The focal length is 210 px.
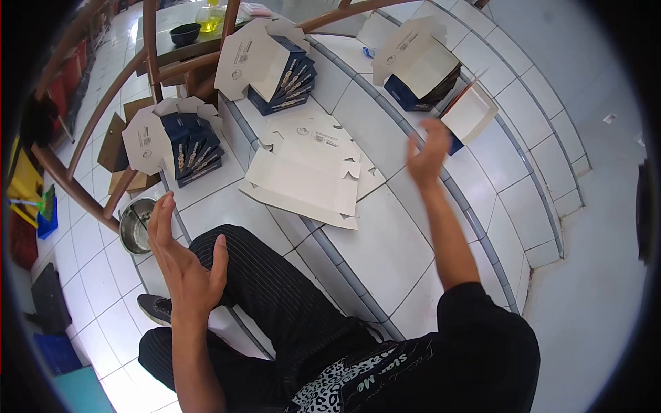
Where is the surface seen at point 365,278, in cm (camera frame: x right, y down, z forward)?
(9.1, 17.2, 51.8)

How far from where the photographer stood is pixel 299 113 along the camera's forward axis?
0.623 m

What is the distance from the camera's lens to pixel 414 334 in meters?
0.477

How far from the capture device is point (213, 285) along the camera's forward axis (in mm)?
224

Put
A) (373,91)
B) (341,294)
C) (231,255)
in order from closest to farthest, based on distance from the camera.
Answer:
1. (231,255)
2. (373,91)
3. (341,294)

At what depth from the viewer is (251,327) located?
1.653 feet

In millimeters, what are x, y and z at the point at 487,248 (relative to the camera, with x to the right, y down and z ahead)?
(455, 107, 479)

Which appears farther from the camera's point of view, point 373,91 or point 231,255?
point 373,91

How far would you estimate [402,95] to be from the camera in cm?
52.2

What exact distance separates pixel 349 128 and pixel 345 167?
172mm

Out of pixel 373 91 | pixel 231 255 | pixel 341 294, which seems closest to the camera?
pixel 231 255

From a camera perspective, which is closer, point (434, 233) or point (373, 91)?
point (434, 233)

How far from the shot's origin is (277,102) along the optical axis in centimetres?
55.2

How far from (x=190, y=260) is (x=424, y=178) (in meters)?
0.403

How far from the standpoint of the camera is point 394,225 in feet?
1.990

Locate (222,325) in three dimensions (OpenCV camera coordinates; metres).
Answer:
(-0.389, 0.414, 0.609)

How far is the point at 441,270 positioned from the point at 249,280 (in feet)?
1.270

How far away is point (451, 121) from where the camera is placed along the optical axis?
492 mm

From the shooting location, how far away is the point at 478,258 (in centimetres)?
49.8

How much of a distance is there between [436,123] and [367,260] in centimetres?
37.5

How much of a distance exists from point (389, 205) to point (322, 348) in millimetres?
443

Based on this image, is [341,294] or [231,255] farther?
[341,294]

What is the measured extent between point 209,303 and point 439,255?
16.04 inches
